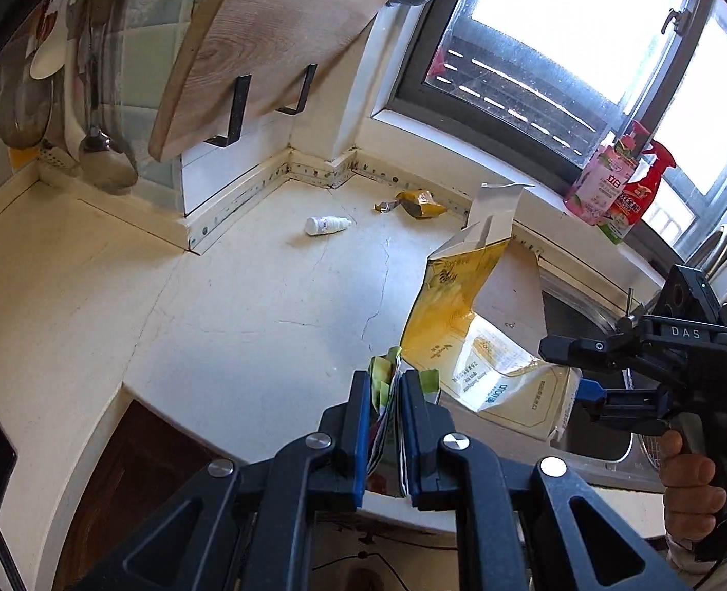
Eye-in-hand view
How far away from the viewer does point (537,205) sit, in millimeters? Return JSON.
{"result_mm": 546}
What's the depth to point (465,154), in millimeters? Return JSON.
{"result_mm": 545}
Give me the direct distance from point (537,205) to point (575,257). (Unit: millimeters) Return JSON.
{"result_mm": 155}
For point (575,257) and point (127,421), whose distance to the camera is larger? Return JSON.
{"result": "point (575,257)"}
depth from camera for point (533,190)
(Unit: millimeters) Return JSON.
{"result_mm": 546}
Find the real distance, not the image one, between point (450,48) and point (304,182). (Unit: millimeters) Return JSON.
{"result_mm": 454}
Range to point (304,182), in millimeters? Return JSON.
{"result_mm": 526}
